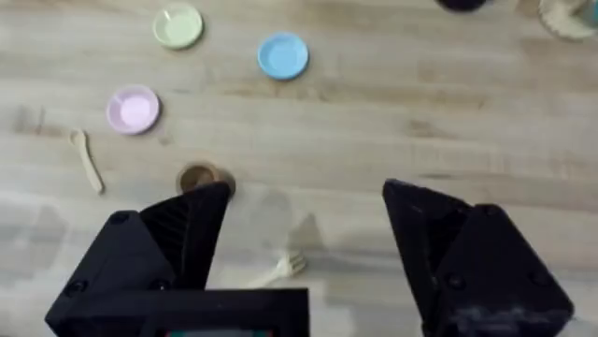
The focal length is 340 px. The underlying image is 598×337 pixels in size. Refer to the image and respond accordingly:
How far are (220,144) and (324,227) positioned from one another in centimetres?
19.7

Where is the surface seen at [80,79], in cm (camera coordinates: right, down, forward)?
(-35.6, -13.5, 54.6)

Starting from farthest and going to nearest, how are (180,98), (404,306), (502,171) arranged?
(180,98)
(502,171)
(404,306)

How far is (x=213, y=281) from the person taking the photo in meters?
0.469

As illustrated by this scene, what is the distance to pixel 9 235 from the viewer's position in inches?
19.34

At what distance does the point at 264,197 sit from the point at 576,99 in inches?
19.21

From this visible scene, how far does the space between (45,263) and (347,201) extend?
1.427 ft

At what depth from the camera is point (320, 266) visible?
468mm

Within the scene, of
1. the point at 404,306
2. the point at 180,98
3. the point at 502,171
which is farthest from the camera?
the point at 180,98

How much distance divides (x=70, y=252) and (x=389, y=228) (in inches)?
17.74

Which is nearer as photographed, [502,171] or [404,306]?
[404,306]

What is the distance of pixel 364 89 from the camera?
52.7 centimetres

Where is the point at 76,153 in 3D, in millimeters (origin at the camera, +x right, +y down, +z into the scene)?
(-343, -14, 516)

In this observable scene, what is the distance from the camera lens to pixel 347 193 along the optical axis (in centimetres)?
49.0

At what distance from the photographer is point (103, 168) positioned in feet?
1.673

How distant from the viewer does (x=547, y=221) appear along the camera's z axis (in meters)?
0.473

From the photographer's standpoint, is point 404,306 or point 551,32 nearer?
point 404,306

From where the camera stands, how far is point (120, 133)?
0.522 m

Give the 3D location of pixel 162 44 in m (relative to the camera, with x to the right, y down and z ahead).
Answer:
(-0.230, -0.194, 0.557)

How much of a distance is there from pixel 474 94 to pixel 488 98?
0.022 meters

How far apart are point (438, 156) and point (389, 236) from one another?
13.8 centimetres

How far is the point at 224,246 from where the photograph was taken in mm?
479

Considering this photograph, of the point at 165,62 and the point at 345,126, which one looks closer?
the point at 345,126
